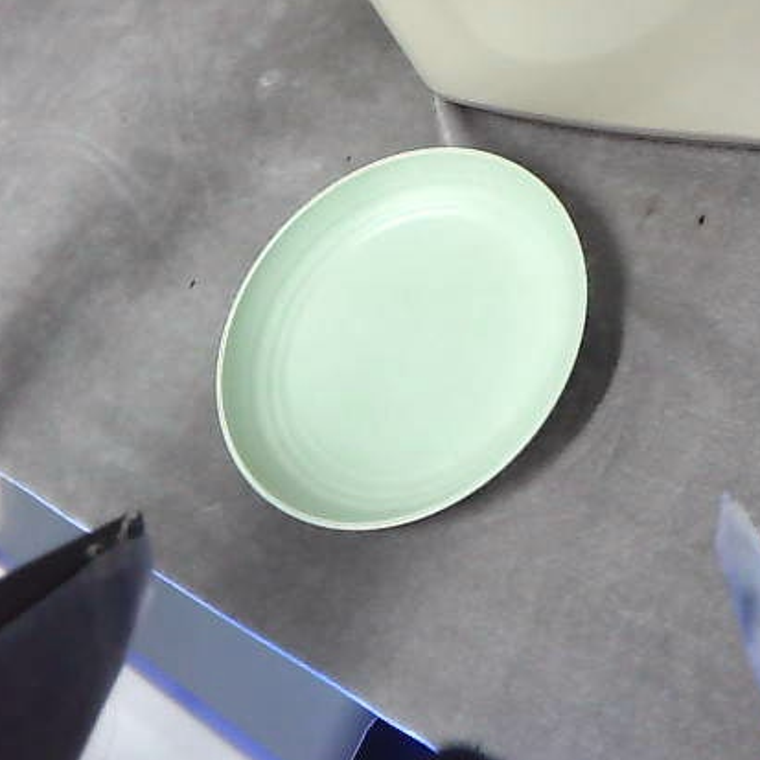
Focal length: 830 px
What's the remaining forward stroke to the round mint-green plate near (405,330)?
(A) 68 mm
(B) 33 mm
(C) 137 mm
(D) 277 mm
(D)
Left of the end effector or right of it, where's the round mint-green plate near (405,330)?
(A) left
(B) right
(A)
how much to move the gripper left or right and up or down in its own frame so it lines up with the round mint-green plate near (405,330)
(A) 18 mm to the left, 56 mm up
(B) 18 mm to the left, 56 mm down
(B)
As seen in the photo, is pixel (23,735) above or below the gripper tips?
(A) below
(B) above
(A)
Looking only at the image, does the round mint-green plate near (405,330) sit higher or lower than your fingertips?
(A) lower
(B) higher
(B)
